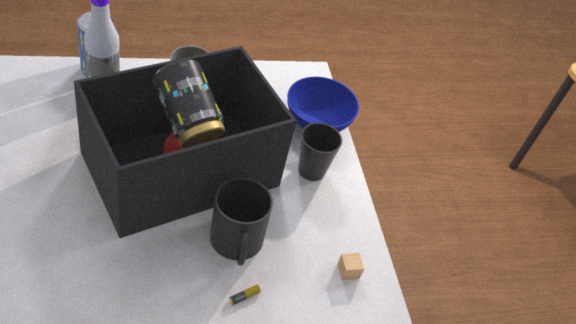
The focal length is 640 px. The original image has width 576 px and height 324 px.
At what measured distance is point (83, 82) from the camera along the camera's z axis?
3.342 ft

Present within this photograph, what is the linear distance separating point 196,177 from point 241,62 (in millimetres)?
252

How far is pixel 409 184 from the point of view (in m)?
2.136

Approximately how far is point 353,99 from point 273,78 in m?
0.187

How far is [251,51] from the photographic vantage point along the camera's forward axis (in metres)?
2.456

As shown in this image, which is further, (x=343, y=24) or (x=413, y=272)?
(x=343, y=24)

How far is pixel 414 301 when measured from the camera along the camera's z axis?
1.832 m

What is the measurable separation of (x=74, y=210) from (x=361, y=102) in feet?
4.870

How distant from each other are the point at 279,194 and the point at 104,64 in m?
0.393

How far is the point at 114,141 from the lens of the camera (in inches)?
45.39

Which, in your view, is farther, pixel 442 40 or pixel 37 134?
pixel 442 40

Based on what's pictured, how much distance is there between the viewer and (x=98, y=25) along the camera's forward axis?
1105 millimetres

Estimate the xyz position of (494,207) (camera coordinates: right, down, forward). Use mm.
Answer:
(689, 151, 2133)

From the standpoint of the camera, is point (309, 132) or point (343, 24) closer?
point (309, 132)

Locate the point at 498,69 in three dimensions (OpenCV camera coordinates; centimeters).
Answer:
(87.4, -38.3, 265.5)

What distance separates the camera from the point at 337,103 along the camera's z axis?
1312 millimetres

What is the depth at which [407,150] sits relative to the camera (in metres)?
2.240
